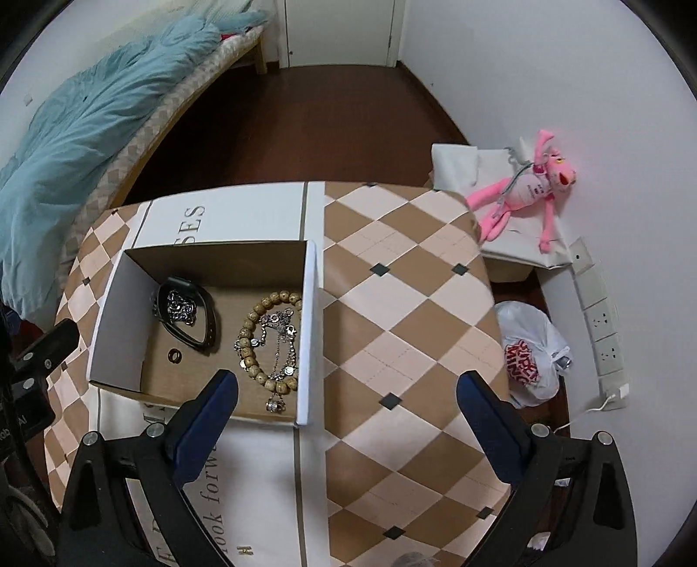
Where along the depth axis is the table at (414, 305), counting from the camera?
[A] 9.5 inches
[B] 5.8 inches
A
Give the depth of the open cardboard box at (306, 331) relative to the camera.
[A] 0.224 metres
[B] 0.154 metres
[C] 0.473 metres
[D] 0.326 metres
B
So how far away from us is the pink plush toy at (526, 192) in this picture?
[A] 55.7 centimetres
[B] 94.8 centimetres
A
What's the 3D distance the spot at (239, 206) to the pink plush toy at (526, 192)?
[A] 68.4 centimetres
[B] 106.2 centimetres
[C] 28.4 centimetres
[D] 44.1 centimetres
A
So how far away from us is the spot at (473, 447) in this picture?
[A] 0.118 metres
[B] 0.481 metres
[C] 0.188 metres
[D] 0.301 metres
C
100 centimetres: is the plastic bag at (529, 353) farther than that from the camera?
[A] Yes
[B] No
B
